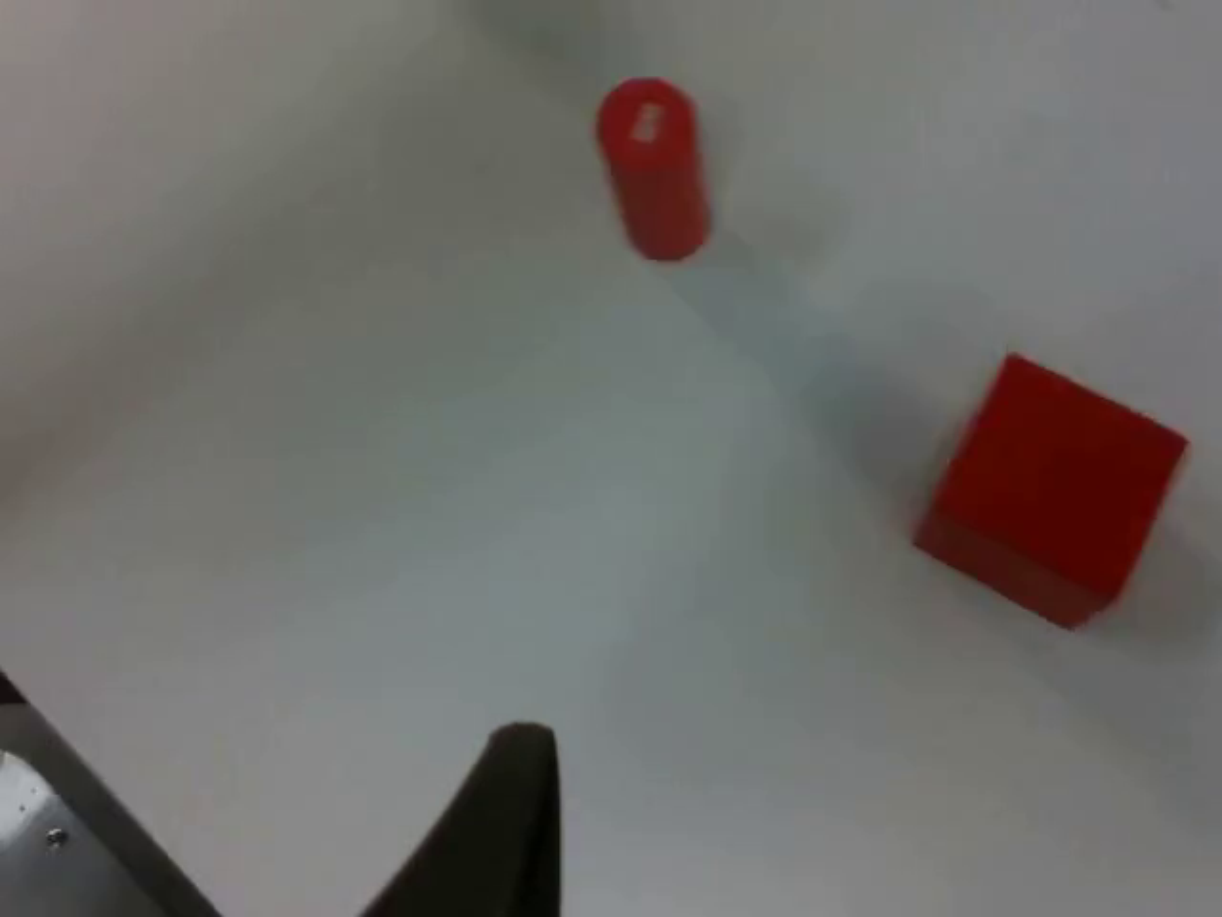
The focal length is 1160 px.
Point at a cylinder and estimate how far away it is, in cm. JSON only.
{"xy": [653, 167], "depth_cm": 32.7}
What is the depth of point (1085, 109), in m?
0.39
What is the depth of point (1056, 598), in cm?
31.4
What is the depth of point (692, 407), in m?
0.37
